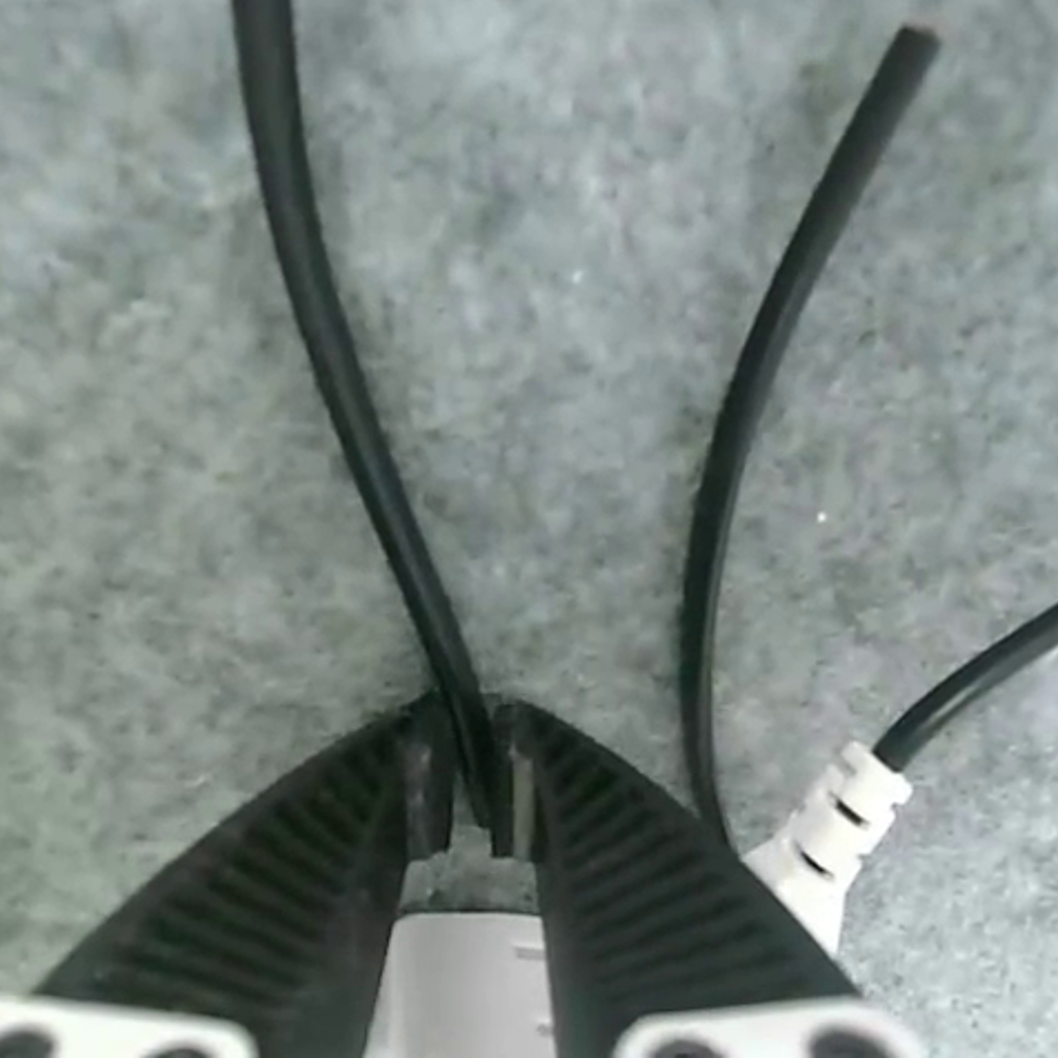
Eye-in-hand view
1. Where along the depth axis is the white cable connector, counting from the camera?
11.9 cm
